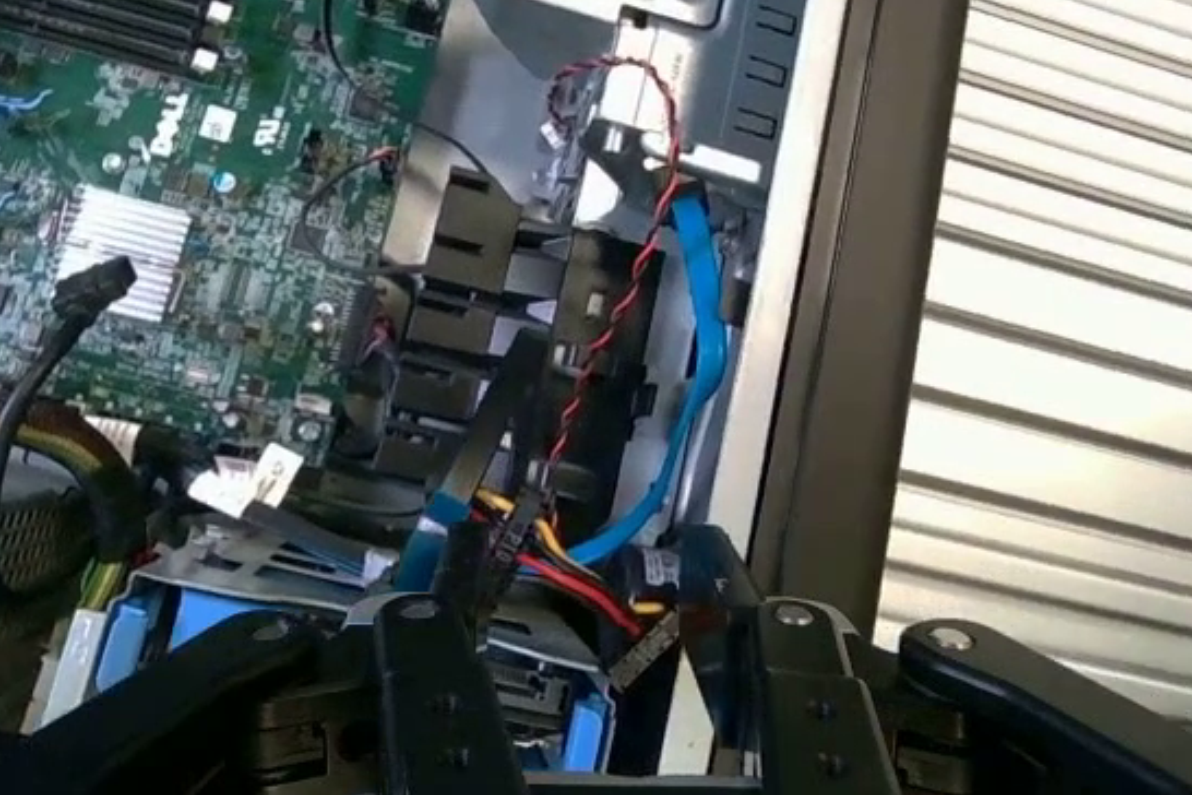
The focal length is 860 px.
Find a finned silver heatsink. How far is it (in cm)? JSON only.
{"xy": [108, 223], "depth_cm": 32.6}
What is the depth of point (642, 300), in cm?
27.0
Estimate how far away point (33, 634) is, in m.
0.289
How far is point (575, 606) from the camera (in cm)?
25.7
